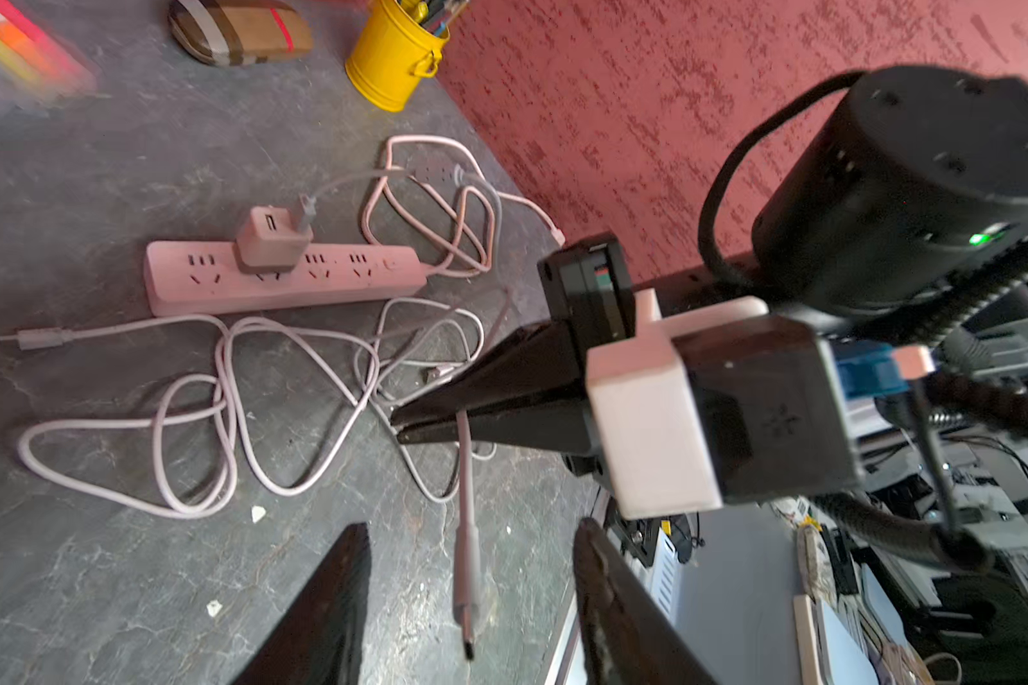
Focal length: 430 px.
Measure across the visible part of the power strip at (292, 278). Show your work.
Actual size ~ 22.7 cm
Endpoints: (144, 278), (426, 278)
Size in pixels = 426 - 144 = 282 px
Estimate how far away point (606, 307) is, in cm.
16.4
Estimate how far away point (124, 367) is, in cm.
26.6
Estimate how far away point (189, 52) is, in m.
0.415
